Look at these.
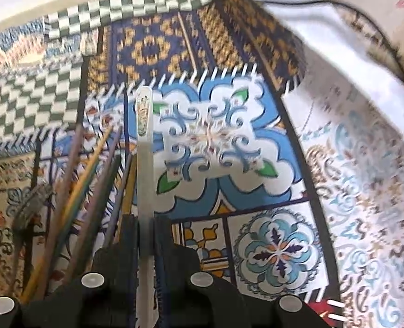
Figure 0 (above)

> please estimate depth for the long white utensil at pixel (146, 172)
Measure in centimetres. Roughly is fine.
13
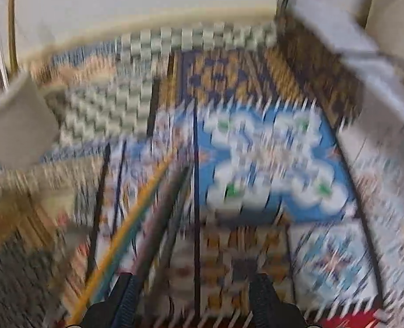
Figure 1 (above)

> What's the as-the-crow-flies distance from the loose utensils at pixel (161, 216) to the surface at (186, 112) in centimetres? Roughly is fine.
12
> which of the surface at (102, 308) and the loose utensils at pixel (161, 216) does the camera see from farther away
loose utensils at pixel (161, 216)
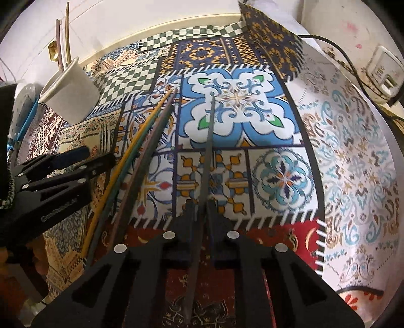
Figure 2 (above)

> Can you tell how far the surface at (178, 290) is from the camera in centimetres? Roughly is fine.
11
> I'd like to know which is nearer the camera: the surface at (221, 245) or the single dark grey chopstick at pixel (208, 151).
surface at (221, 245)
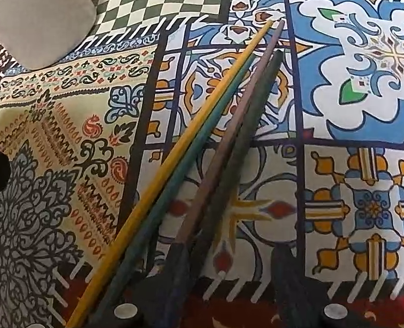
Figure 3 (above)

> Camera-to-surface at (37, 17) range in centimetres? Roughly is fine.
18
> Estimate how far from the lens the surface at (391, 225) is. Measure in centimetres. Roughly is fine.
11
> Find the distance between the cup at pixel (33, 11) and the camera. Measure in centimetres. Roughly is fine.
17
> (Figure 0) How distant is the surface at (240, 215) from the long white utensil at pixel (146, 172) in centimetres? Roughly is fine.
9
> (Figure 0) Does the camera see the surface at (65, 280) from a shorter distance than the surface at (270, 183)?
yes
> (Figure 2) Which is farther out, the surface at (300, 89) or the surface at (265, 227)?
surface at (300, 89)
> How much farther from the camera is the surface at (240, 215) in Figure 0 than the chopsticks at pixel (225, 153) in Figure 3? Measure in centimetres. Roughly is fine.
5
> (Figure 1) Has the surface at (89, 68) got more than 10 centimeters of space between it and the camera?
yes
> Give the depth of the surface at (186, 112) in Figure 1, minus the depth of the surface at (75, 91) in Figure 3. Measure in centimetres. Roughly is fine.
8
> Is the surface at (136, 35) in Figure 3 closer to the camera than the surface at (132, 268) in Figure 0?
no
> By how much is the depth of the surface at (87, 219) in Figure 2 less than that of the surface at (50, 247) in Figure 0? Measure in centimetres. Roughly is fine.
4
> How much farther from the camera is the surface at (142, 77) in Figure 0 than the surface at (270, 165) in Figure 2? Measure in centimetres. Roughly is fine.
13
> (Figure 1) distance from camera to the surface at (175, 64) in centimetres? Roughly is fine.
34
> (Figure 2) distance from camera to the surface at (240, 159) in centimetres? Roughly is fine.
14
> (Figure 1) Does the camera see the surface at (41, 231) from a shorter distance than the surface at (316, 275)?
no
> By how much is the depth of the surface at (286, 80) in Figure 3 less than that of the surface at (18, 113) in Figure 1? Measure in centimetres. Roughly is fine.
6
